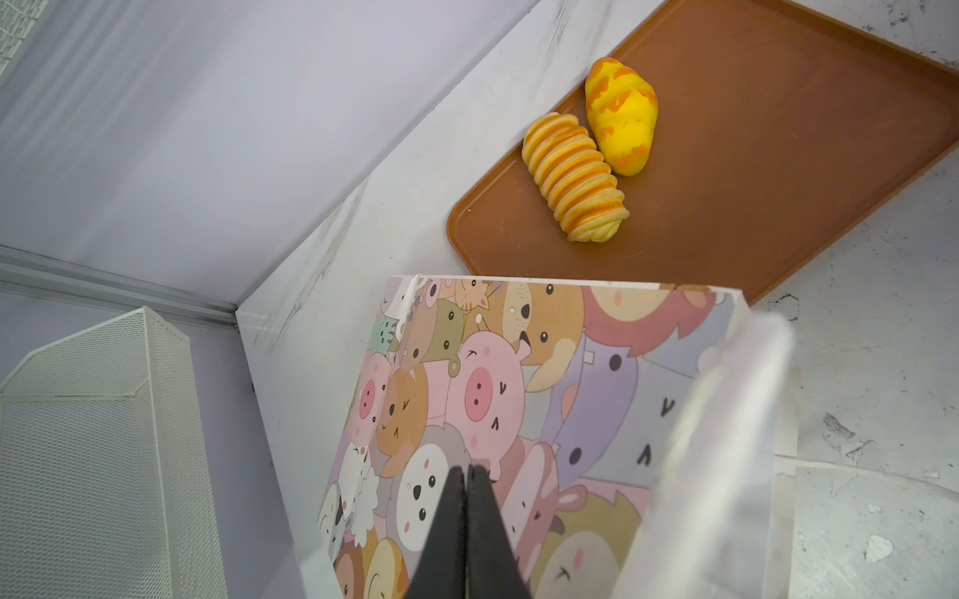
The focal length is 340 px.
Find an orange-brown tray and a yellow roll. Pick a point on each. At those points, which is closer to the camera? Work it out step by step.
Orange-brown tray: pixel (807, 117), depth ≈ 29.2 cm
Yellow roll: pixel (574, 179), depth ≈ 32.2 cm
Comparison: 29.2 < 32.2
Closer to the camera: orange-brown tray
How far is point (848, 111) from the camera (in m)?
0.281
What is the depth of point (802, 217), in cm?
27.7
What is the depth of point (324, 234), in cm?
51.2
